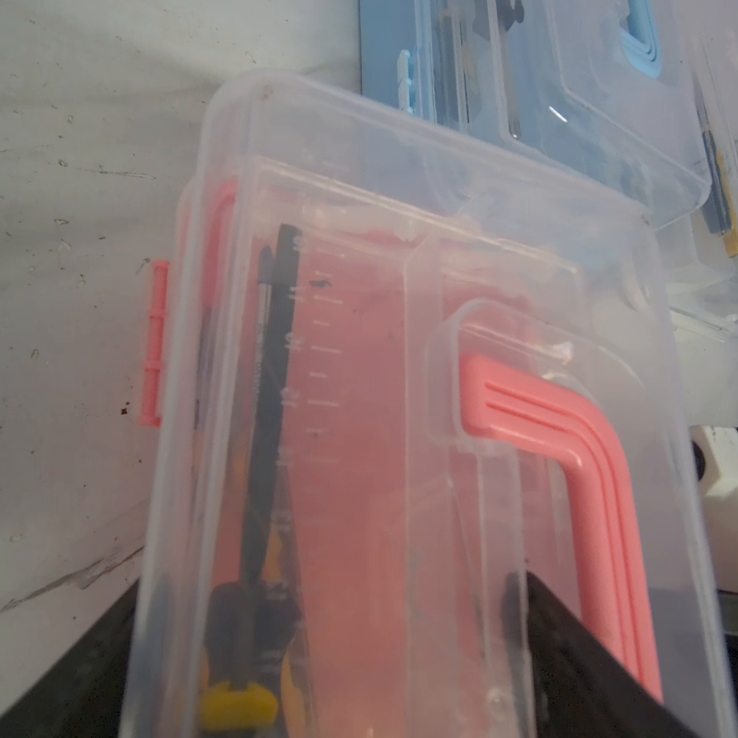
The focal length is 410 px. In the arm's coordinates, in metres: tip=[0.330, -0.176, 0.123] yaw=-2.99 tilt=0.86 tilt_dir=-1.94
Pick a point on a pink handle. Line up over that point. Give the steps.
Pink handle: at (583, 472)
Spot straight below the gripper: (223, 539)
Offset right in the picture ≈ 0.047 m
Offset up in the picture ≈ 0.026 m
Picture right, in the arm's axes = (cos(yaw), sin(yaw)) = (cos(-2.99), sin(-2.99)) = (-0.989, -0.151)
Picture up, in the arm's axes = (-sin(yaw), cos(yaw)) = (0.151, -0.989)
Move = offset right · picture right + offset up · picture up = 0.047 · (-0.989, -0.151) + 0.026 · (0.151, -0.989) = (-0.043, -0.033) m
Goal = tip + move = (0.330, -0.176) + (-0.043, -0.033) = (0.287, -0.209) m
Length of the move = √((-0.043)² + (-0.033)²) = 0.054 m
Lined up before moving (within 0.02 m)? 0.054 ≥ 0.02, so no
